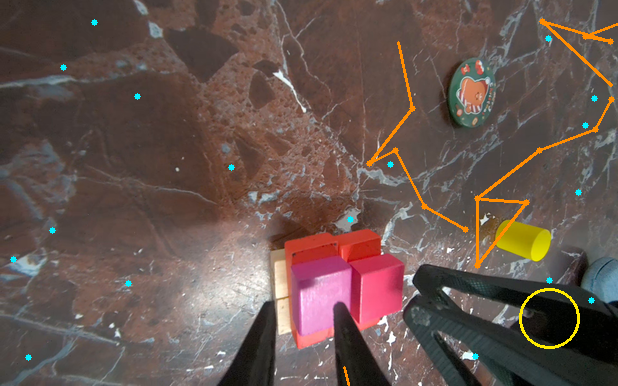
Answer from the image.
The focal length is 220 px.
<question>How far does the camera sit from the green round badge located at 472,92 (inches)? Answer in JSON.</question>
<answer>{"answer_in": 6.7}</answer>
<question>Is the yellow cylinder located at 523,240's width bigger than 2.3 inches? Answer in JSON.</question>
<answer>{"answer": false}</answer>
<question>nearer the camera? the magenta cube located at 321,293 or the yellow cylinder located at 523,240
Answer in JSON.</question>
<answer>{"answer": "magenta cube"}</answer>
